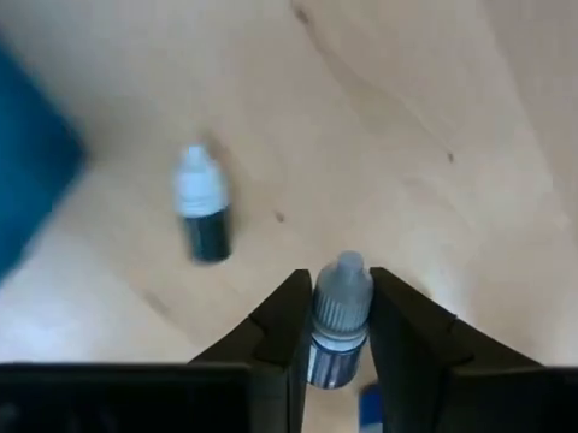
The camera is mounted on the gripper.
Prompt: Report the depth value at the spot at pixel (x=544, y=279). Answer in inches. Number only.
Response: 6.7

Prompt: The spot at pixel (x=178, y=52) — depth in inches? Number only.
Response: 5.2

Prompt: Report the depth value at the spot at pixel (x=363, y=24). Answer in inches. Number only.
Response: 4.8

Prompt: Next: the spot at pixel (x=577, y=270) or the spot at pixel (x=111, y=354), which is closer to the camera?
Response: spot at pixel (x=577, y=270)

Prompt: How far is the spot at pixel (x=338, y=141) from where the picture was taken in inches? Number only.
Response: 5.7

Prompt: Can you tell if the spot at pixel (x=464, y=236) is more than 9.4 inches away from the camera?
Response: no

